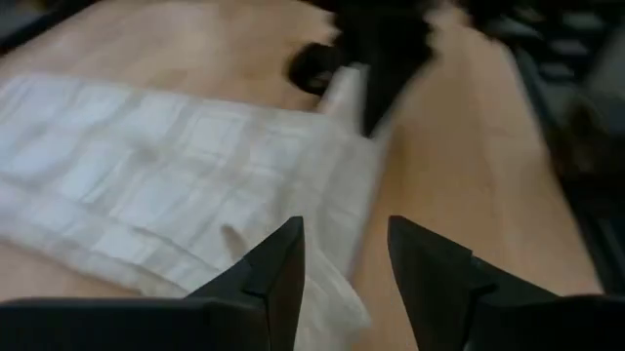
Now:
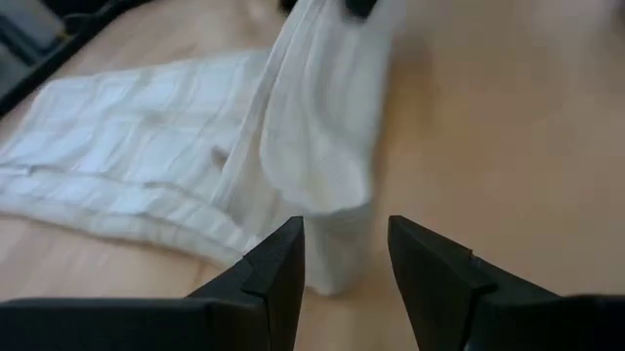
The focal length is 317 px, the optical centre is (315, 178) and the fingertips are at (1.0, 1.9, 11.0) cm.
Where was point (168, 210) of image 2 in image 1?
[164, 266]
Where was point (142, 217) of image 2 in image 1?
[135, 268]
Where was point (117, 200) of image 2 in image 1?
[103, 238]
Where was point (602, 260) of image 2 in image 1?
out of view
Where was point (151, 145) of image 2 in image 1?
[144, 186]
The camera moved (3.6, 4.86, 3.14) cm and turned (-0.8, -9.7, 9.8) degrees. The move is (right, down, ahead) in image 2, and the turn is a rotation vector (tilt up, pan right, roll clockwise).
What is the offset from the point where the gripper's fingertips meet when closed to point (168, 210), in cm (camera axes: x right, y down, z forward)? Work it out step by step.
Same point in image 1: (164, 266)
Lens distortion: small
With the camera's turn undone = (164, 266) rotated by (0.8, 9.7, -9.8) degrees = (241, 275)
Parallax in x = 241 - 168 = 73 px
Pixels from centre = 241 - 315 = -74 px
Depth = (focal length · move right - pixels from centre · move ahead) / parallax = (317 · 3.6 - (-74) · 3.14) / 73 = (1141.2 - (-232.36)) / 73 = 1373.56 / 73 = 18.8 cm
Right of the camera = (x - centre x) · depth / focal length = (168 - 315) · 18.8 / 317 = -8.7 cm
Down from the camera = (y - centre y) · depth / focal length = (210 - 178) · 18.8 / 317 = 1.9 cm
From the fingertips = (right, down, depth) - fingertips = (-8.7, 1.9, 18.8) - (1.0, 1.9, 11.0) = (-9.7, 0.0, 7.8) cm
Would closing now pinch that exact spot? no
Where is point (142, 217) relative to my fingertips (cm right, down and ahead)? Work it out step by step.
Same point in image 1: (135, 268)
Lens distortion: small
With the camera's turn undone = (135, 268) rotated by (0.8, 9.7, -9.8) degrees = (216, 280)
Parallax in x = 216 - 142 = 74 px
Pixels from centre = 216 - 315 = -99 px
Depth = (focal length · move right - pixels from centre · move ahead) / parallax = (317 · 3.6 - (-99) · 3.14) / 74 = (1141.2 - (-310.86)) / 74 = 1452.06 / 74 = 19.6 cm
Right of the camera = (x - centre x) · depth / focal length = (142 - 315) · 19.6 / 317 = -10.7 cm
Down from the camera = (y - centre y) · depth / focal length = (217 - 178) · 19.6 / 317 = 2.4 cm
From the fingertips = (right, down, depth) - fingertips = (-10.7, 2.4, 19.6) - (1.0, 1.9, 11.0) = (-11.7, 0.5, 8.6) cm
Would closing now pinch that exact spot? no
